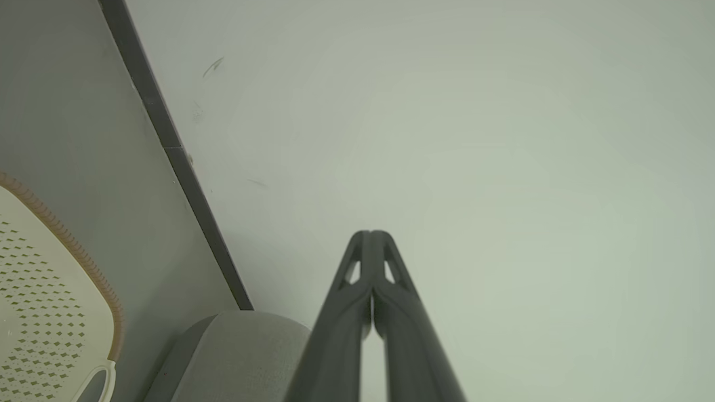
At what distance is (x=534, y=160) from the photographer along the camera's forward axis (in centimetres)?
74.0

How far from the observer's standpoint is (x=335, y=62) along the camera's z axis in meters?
0.675

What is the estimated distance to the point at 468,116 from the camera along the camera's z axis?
709 millimetres

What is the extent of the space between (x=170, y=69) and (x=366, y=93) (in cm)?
40.0

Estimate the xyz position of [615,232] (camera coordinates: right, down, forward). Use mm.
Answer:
(678, 81, 811)

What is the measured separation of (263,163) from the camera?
30.77 inches

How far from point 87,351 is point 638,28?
102.5 centimetres

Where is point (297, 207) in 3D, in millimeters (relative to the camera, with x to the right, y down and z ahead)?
(-147, 18, 835)

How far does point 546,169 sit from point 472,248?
268 mm

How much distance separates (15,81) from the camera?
0.510 m

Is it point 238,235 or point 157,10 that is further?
point 238,235

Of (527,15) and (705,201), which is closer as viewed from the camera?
(527,15)

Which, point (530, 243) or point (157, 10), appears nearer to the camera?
point (157, 10)

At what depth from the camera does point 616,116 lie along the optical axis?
683mm

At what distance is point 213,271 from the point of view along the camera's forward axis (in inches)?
37.03

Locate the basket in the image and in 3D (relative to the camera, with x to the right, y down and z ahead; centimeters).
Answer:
(30, 283), at (-36.8, 9.3, 36.9)

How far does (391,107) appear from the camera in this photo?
2.337 feet

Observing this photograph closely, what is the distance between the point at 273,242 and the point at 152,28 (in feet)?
1.737

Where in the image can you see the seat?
(240,364)
